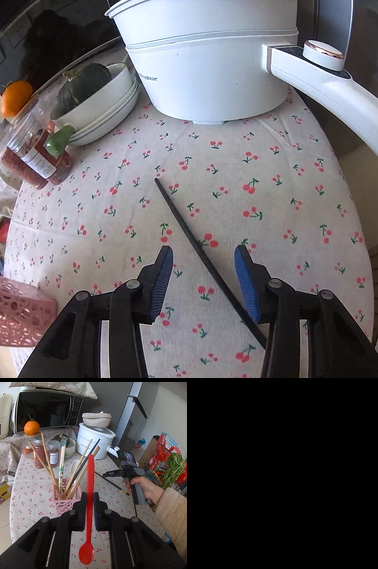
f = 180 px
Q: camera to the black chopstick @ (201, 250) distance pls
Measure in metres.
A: Approx. 0.141 m
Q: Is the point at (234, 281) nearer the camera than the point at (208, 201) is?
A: Yep
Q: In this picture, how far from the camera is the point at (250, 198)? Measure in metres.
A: Approx. 0.158 m
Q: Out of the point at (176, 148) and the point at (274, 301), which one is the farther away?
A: The point at (176, 148)
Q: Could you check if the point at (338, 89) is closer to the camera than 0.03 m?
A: Nope
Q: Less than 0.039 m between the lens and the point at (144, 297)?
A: Nope
